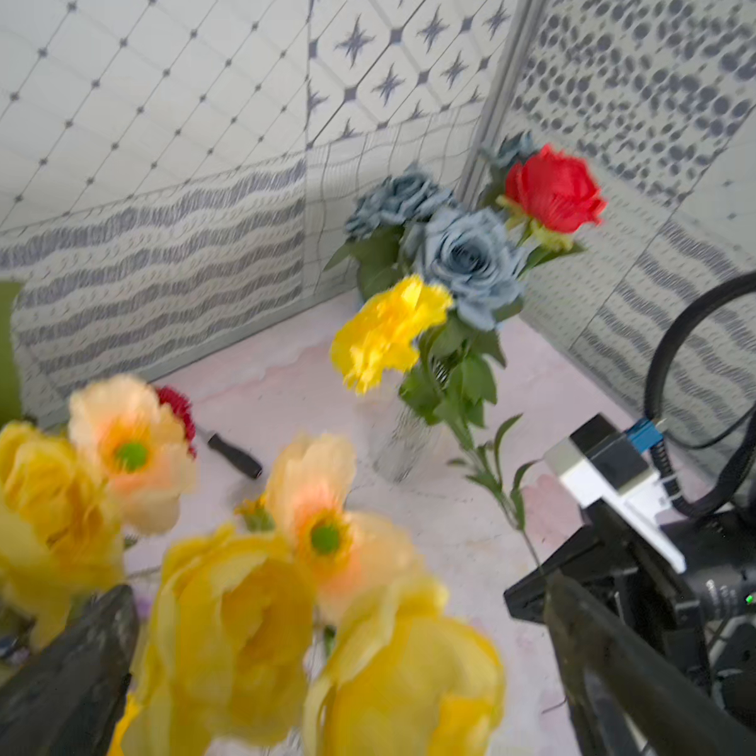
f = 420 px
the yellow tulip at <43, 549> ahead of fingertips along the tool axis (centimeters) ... 3
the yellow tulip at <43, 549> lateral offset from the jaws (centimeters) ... left 9
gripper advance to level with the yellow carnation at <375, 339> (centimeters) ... 15
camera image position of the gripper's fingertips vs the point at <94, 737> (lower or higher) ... higher
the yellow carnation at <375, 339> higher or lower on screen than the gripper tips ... higher
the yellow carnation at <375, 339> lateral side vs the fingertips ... right
